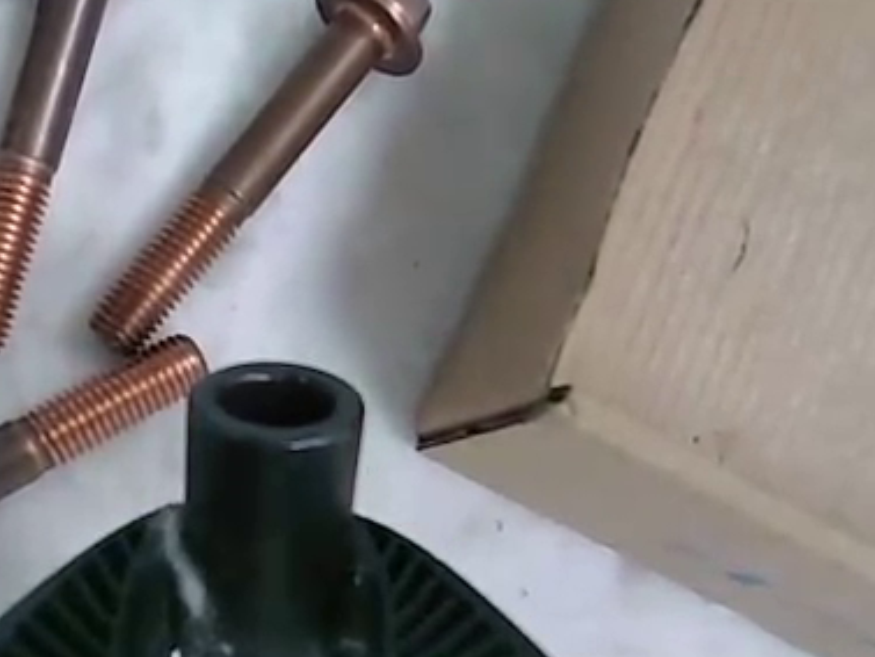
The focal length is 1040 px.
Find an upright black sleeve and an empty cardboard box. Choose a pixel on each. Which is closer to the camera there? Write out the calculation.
Upright black sleeve: pixel (272, 458), depth ≈ 11.6 cm
Empty cardboard box: pixel (811, 272), depth ≈ 21.4 cm
Compare the depths: 11.6 < 21.4
Answer: upright black sleeve
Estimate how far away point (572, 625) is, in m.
0.20
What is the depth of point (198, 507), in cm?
12.4
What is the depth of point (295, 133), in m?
0.19
